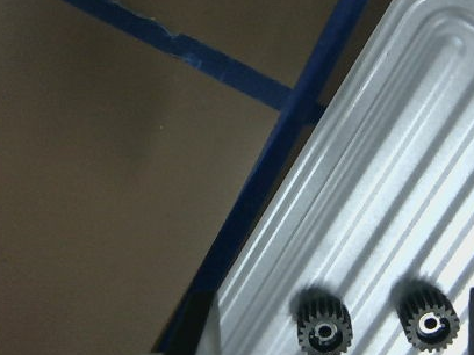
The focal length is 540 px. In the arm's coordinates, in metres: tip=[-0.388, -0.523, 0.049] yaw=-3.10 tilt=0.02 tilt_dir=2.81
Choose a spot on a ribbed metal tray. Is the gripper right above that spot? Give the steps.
Ribbed metal tray: at (473, 107)
Going straight down, the gripper lands at: (329, 246)
Offset right in the picture ≈ 0.056 m
Offset up in the picture ≈ 0.055 m
Picture right, in the arm's axes = (cos(yaw), sin(yaw)) = (cos(-3.10), sin(-3.10)) = (-0.999, -0.042)
Picture up, in the arm's axes = (-sin(yaw), cos(yaw)) = (0.042, -0.999)
Move = offset right · picture right + offset up · picture up = 0.056 · (-0.999, -0.042) + 0.055 · (0.042, -0.999) = (-0.054, -0.057) m
Target = tip + move = (-0.388, -0.523) + (-0.054, -0.057) = (-0.442, -0.580) m
Distance to move = √((-0.054)² + (-0.057)²) = 0.079 m
Lined up (within 0.02 m)? 0.079 ≥ 0.02, so no
